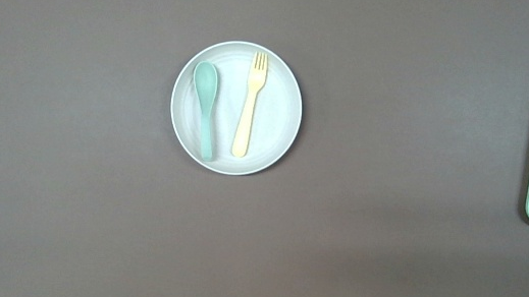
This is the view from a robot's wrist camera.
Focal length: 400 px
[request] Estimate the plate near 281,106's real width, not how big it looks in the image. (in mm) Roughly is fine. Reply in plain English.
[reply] The width of the plate near 281,106 is 203 mm.
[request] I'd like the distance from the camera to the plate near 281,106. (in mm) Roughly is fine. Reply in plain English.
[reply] The distance from the camera to the plate near 281,106 is 614 mm.
